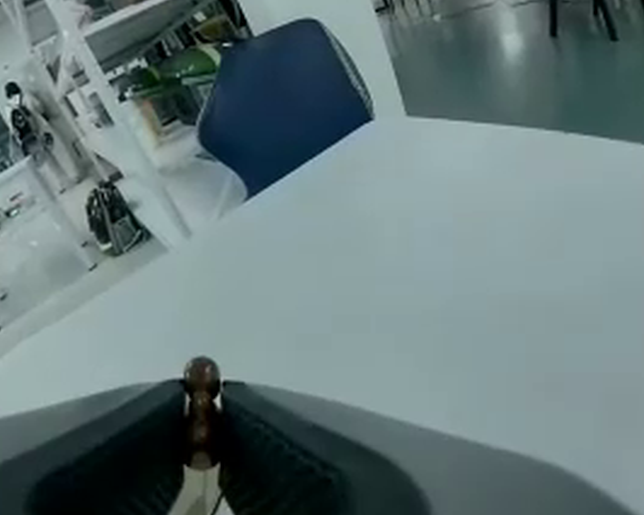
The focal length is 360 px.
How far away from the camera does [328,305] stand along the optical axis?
28.5cm

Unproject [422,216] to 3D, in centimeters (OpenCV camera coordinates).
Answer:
(9.0, -3.5, 33.2)

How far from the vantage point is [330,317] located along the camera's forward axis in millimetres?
276

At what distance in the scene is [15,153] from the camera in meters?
3.34

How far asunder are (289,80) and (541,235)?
2.119ft

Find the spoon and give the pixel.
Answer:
[199, 400]

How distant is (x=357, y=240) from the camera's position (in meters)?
0.33

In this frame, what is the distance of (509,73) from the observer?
1.77m

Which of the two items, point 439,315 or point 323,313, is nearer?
point 439,315

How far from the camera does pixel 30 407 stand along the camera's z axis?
0.27m

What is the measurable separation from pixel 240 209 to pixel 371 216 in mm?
174

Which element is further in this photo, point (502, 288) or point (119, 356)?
point (119, 356)

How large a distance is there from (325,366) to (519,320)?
0.405 ft

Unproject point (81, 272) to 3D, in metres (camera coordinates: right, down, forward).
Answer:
(-1.491, 0.127, 1.968)

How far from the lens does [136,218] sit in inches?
77.88

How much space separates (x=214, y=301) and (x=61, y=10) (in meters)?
0.83

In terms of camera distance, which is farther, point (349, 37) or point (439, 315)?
point (349, 37)

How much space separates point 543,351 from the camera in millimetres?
206
